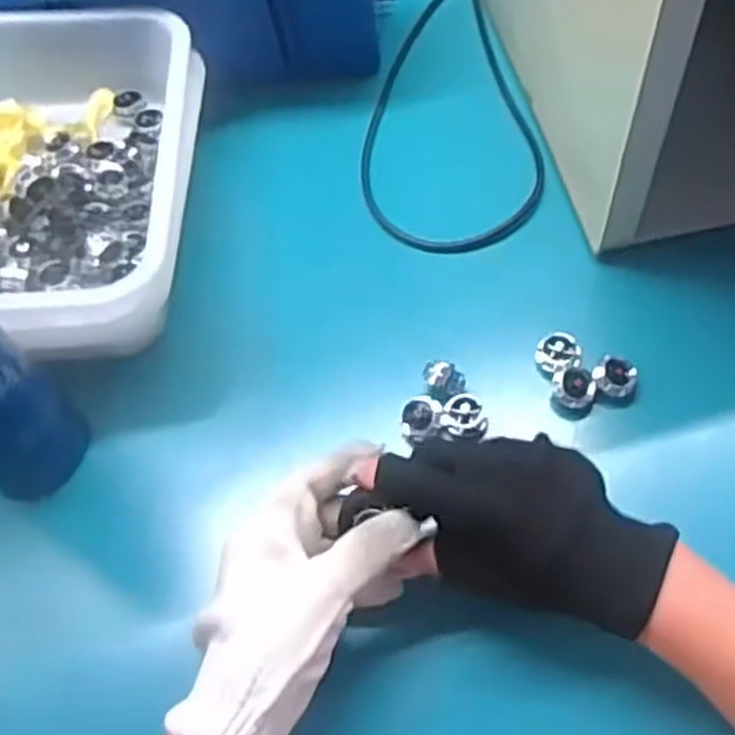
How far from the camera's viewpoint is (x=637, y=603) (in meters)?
0.36

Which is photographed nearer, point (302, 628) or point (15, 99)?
point (302, 628)

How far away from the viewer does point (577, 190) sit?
0.54m

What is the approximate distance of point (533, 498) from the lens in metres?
0.38

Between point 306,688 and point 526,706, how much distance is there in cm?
13.2

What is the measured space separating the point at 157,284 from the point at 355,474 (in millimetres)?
174

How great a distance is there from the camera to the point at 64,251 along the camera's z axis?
1.777ft

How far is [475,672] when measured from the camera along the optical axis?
0.44 m

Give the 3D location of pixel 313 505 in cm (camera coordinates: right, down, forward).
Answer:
(-2.5, 6.8, 41.4)

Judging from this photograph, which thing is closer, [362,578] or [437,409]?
[362,578]

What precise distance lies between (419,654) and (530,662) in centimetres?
6.0

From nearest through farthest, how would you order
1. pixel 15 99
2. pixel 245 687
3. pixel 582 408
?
pixel 245 687
pixel 582 408
pixel 15 99

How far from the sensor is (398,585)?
0.43 metres

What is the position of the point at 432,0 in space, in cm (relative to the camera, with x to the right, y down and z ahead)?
(5.7, -30.3, 68.7)

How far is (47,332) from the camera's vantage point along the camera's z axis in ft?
1.59

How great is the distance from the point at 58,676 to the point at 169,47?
16.81 inches

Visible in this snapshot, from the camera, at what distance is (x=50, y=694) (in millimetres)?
568

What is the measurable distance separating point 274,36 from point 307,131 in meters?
0.07

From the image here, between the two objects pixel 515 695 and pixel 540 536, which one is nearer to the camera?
pixel 540 536

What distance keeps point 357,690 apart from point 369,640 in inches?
0.99

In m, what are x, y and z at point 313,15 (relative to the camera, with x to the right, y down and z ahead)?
(-0.036, -0.251, 0.599)

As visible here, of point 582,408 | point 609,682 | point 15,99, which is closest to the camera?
point 609,682

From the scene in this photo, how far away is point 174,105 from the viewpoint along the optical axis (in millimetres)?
540
